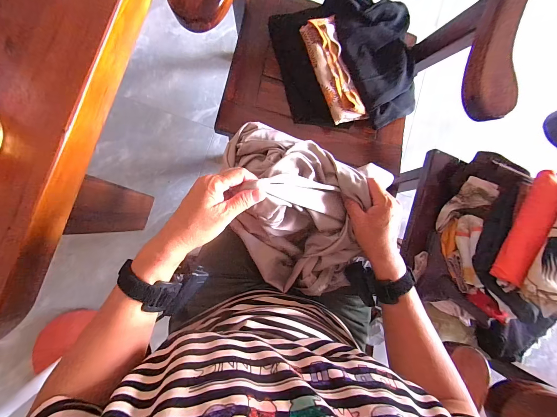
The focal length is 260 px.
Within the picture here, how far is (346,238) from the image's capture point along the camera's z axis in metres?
0.399

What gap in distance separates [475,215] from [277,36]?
0.654 m

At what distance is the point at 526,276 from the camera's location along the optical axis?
1.539ft

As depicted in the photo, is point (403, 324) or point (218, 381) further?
point (403, 324)

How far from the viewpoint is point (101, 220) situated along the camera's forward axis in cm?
69.3

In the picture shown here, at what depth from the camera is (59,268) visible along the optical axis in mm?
915

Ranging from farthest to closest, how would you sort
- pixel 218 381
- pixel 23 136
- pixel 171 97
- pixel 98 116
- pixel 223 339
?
pixel 171 97 > pixel 98 116 > pixel 23 136 > pixel 223 339 > pixel 218 381

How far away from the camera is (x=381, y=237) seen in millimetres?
374

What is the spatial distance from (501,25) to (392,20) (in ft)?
0.912

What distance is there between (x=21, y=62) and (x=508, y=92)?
28.51 inches

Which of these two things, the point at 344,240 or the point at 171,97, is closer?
the point at 344,240

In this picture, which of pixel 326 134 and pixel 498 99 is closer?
pixel 498 99

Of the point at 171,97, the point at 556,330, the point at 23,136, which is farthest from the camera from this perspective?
the point at 556,330

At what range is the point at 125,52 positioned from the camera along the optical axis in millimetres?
376

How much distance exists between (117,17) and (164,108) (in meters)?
0.712

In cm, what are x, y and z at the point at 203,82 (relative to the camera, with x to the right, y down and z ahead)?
(-29.7, -50.0, 103.6)

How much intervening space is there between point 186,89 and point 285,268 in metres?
0.881

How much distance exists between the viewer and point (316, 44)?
615 mm

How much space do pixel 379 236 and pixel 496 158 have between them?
493 mm

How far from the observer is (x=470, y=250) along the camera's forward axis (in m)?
0.589

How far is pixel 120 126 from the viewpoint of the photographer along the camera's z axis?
38.21 inches

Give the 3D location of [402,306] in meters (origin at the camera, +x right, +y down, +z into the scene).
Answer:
(0.175, 0.138, 0.371)

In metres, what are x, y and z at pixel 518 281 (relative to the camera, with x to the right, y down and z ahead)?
(0.434, 0.132, 0.473)
